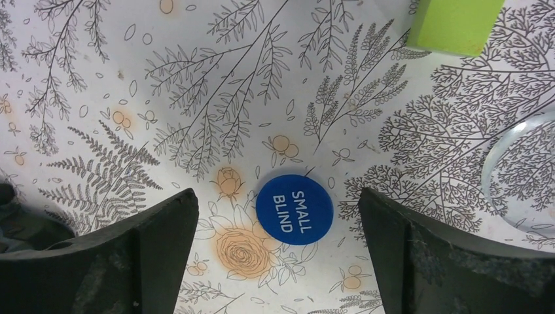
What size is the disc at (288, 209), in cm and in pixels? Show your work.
Physical size ≈ 4.8 cm
Edges: (256, 209), (332, 209)
Apparent size = 332 − 256 = 76 px
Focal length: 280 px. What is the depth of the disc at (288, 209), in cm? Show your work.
Depth = focal length × physical size / apparent size = 280 × 4.8 / 76 = 17.7 cm
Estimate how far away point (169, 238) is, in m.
0.110
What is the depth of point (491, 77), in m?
0.130
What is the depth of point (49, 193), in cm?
22.4
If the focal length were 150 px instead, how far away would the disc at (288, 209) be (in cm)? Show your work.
Depth = focal length × physical size / apparent size = 150 × 4.8 / 76 = 9.5 cm
